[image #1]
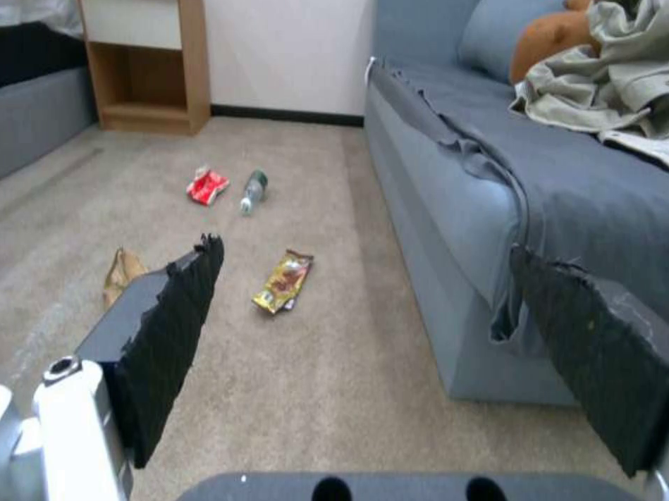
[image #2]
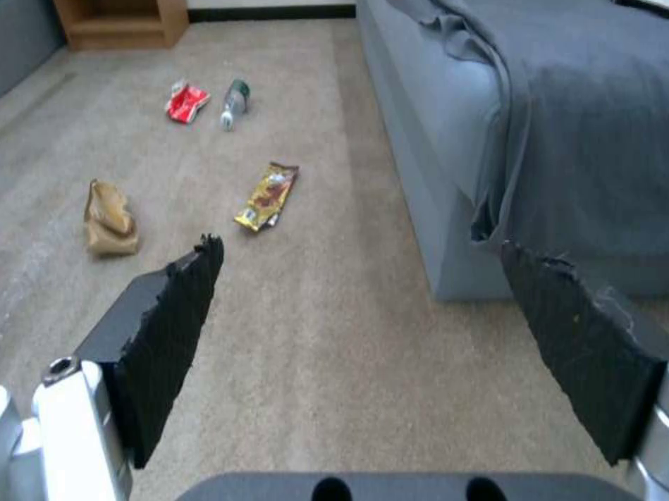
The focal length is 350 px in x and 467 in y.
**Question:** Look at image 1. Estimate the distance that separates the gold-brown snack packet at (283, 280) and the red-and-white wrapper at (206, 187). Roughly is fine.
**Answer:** Close to 0.48 m.

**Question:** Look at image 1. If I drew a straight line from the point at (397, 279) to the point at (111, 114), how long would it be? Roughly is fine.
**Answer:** It comes to 1.41 m.

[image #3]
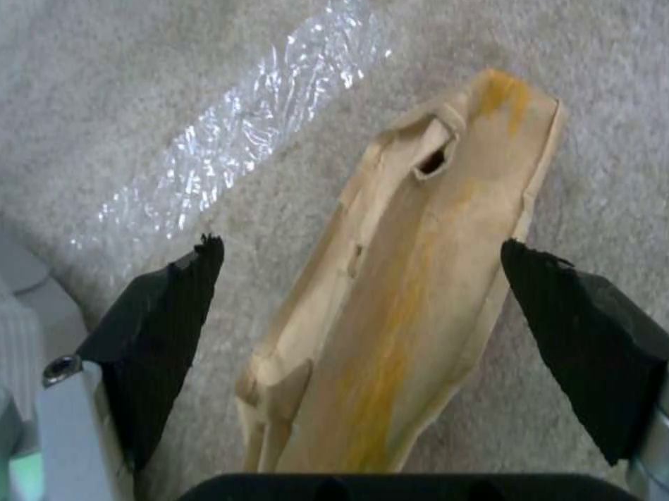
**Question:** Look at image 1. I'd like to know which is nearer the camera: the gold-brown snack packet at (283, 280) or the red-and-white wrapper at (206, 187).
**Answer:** The gold-brown snack packet, it seems.

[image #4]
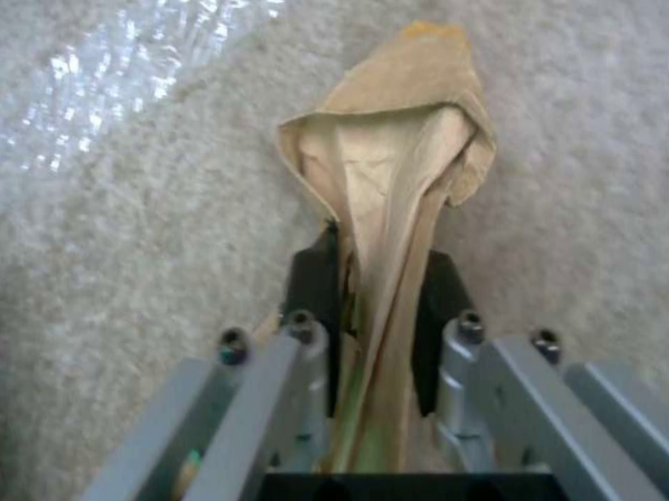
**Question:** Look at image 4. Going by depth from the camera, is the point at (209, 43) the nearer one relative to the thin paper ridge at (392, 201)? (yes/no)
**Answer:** no

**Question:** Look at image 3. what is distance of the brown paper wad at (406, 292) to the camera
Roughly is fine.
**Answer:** I'd say 0.14 m.

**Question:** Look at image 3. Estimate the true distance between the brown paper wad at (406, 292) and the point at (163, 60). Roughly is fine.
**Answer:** That's roughly 0.22 m.

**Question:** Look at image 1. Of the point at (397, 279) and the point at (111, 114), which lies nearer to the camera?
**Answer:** The point at (397, 279) is the nearer one.

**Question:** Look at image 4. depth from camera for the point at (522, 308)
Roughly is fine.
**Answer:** Depth: 0.13 m.

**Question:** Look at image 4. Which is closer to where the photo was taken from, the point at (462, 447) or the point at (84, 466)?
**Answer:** Closer: the point at (462, 447)

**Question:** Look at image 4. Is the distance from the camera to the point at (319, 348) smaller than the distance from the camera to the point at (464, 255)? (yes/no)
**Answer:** yes

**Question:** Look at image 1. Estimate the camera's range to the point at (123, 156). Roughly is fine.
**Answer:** Depth: 1.32 m.

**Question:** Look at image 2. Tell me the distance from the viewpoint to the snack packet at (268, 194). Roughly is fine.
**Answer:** Roughly 0.77 m.

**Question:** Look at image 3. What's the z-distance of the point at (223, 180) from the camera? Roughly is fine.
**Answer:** Around 0.22 m.

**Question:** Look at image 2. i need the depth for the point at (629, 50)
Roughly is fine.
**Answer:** 0.40 m from the camera.

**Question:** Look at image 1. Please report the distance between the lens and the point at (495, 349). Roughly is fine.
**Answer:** It's 0.54 m away.

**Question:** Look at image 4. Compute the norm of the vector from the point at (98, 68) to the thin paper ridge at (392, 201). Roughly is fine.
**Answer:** Estimated: 0.17 m.

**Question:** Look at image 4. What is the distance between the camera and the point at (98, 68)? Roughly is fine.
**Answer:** Somewhere near 0.18 m.

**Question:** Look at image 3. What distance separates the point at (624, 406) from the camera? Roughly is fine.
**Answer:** That's 0.07 m.

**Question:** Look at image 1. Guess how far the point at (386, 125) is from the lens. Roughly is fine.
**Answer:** Looks like 1.08 m.

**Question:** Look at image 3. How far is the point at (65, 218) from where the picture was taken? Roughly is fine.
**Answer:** Looks like 0.25 m.

